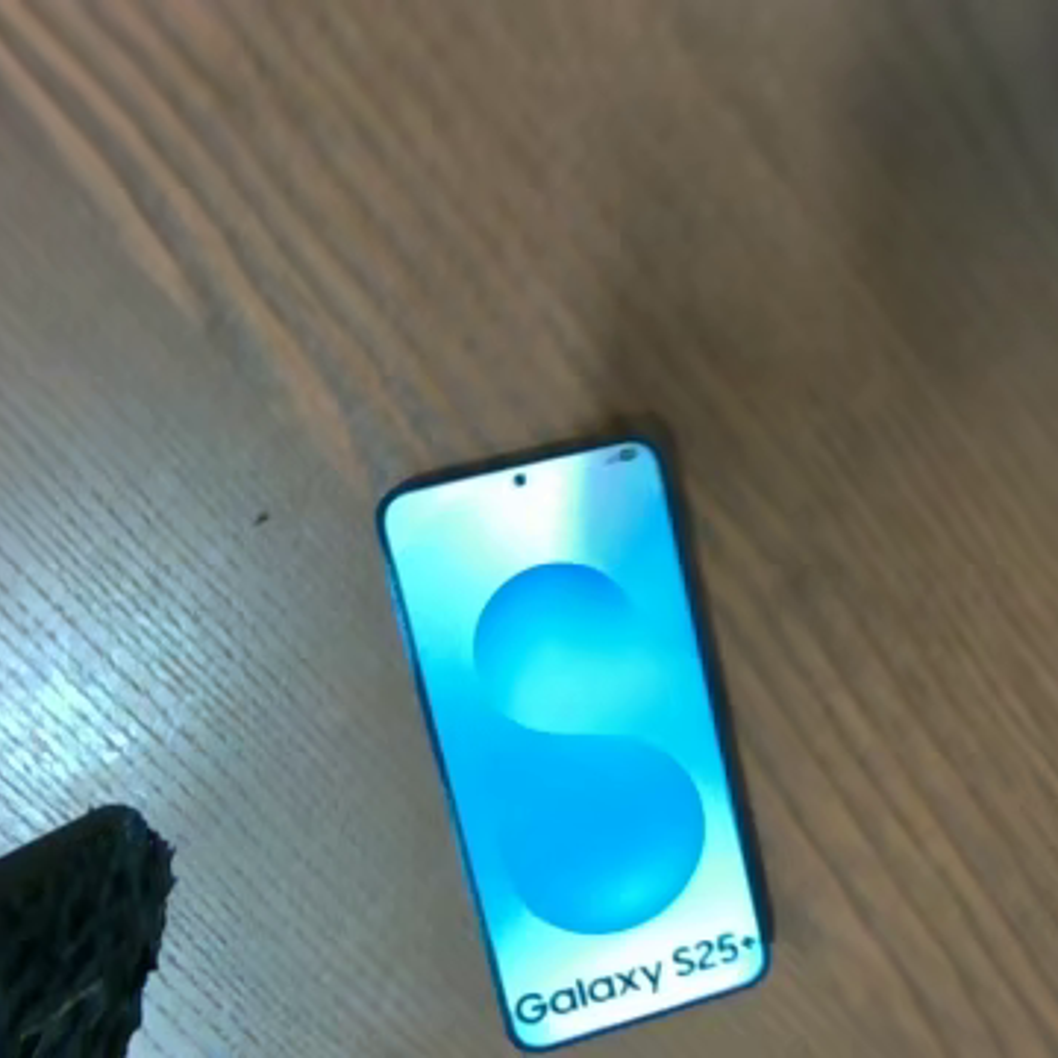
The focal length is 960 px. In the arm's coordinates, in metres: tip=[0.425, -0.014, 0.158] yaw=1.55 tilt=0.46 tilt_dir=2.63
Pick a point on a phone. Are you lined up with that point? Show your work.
Phone: at (545, 586)
Spot straight below the gripper: (483, 628)
Error right in the picture ≈ 0.016 m
Error up in the picture ≈ 0.010 m
Picture right, in the arm's axes = (cos(yaw), sin(yaw)) = (cos(1.55), sin(1.55)) = (0.021, 1.000)
Picture up, in the arm's axes = (-sin(yaw), cos(yaw)) = (-1.000, 0.021)
Move = error right × picture right + error up × picture up = 0.016 × (0.021, 1.000) + 0.010 × (-1.000, 0.021) = (-0.010, 0.016) m
Target = tip + move = (0.425, -0.014) + (-0.010, 0.016) = (0.415, 0.002) m
Length of the move = √((-0.010)² + 0.016²) = 0.019 m
Lined up (within 0.02 m)? 0.019 < 0.02, so yes
